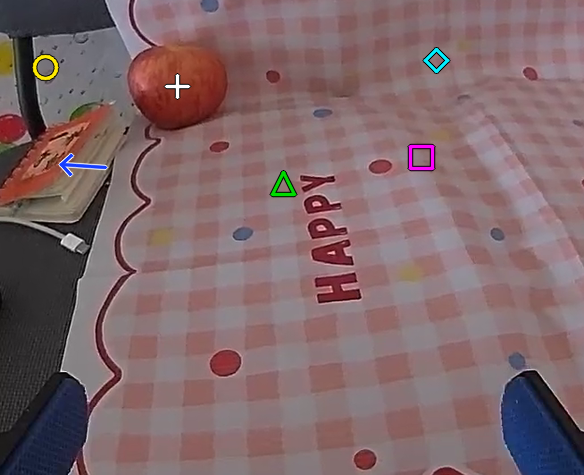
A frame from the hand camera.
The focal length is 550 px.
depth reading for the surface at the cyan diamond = 47 cm
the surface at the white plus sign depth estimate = 41 cm
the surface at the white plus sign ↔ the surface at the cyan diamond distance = 23 cm
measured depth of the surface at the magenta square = 36 cm
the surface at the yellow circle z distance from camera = 57 cm
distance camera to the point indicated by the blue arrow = 36 cm
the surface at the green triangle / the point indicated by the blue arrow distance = 16 cm
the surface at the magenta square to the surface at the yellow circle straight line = 45 cm
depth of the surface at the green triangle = 36 cm
